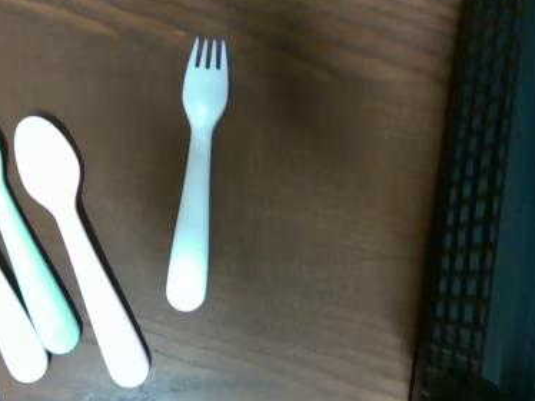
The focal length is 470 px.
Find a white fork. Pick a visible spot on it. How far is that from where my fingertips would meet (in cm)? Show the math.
Where the fingertips would meet: pixel (200, 390), depth ≈ 9.5 cm
White fork: pixel (206, 80), depth ≈ 26.8 cm
Forward = object depth − fingertip depth = 26.8 − 9.5 = 17.3 cm
Right of the fingertips ≈ 0.2 cm
Down from the fingertips ≈ -11.7 cm
Straight-line distance = √(forward² + right² + down²) = √(17.3² + 0.2² + (-11.7)²) = 20.9 cm
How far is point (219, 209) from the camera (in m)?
0.27
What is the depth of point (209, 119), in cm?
27.0
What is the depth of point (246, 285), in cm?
26.6
